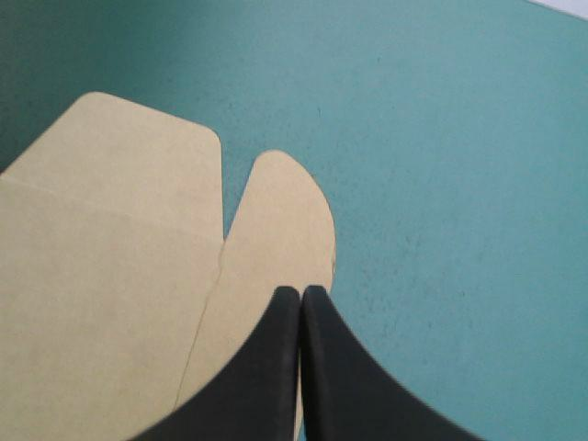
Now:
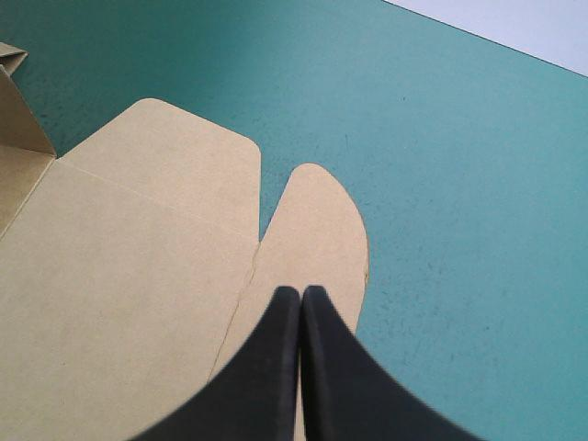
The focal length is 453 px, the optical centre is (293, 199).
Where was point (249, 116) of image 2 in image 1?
[215, 97]
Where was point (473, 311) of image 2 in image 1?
[449, 279]
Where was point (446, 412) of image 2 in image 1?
[424, 377]
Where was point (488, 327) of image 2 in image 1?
[463, 293]
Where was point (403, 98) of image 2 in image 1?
[377, 57]
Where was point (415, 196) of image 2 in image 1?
[392, 167]
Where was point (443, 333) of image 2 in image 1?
[421, 304]
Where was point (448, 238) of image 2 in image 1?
[425, 208]
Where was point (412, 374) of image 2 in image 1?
[392, 346]
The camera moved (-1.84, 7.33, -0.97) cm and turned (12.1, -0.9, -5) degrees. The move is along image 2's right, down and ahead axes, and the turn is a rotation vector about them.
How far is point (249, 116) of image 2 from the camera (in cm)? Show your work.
Same point in image 1: (215, 97)
Lens distortion: small
Corrected for the turn = (215, 97) rotated by (-12.1, 0.9, 5) degrees = (229, 188)
Shift in y = 188 - 116 = 72 px
Pixels from centre = 188 - 199 = -11 px
Depth = (focal length · move down - pixels from centre · move ahead) / shift = (453 · 7.33 - (-11) · (-0.97)) / 72 = (3320.49 - 10.67) / 72 = 3309.82 / 72 = 46.0 cm
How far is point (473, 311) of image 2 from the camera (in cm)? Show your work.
Same point in image 1: (449, 279)
Lens distortion: small
Corrected for the turn = (449, 279) rotated by (-12.1, 0.9, 5) degrees = (455, 399)
Shift in y = 399 - 311 = 88 px
Pixels from centre = 399 - 199 = 200 px
Depth = (focal length · move down - pixels from centre · move ahead) / shift = (453 · 7.33 - 200 · (-0.97)) / 88 = (3320.49 - (-194)) / 88 = 3514.49 / 88 = 39.9 cm
